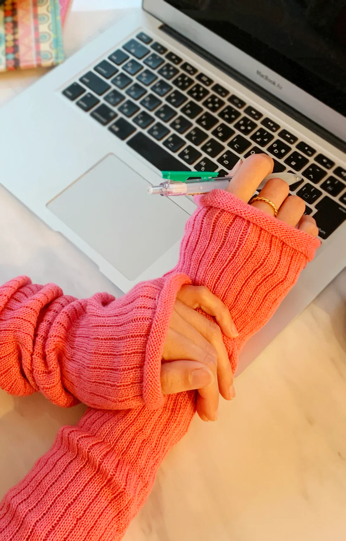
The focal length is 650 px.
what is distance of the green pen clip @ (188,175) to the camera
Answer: 21.5 in
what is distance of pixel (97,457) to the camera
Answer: 19.3 in
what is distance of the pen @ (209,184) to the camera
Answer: 21.9 in
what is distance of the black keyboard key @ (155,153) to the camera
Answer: 25.5 in
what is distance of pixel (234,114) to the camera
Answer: 26.3 in
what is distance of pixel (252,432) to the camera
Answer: 21.5 in
